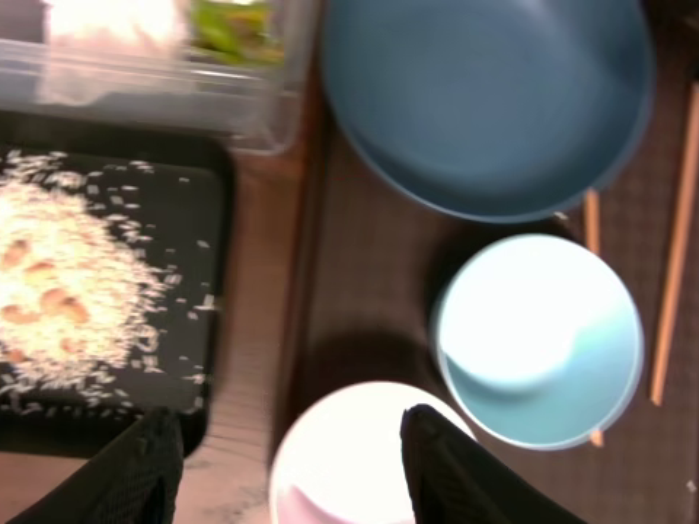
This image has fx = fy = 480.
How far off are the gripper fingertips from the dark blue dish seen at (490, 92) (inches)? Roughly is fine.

12

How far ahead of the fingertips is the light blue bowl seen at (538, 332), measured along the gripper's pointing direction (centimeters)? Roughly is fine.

18

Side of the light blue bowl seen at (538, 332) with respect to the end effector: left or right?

right

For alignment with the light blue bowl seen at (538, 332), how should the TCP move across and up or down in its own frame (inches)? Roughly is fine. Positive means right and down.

6, 4

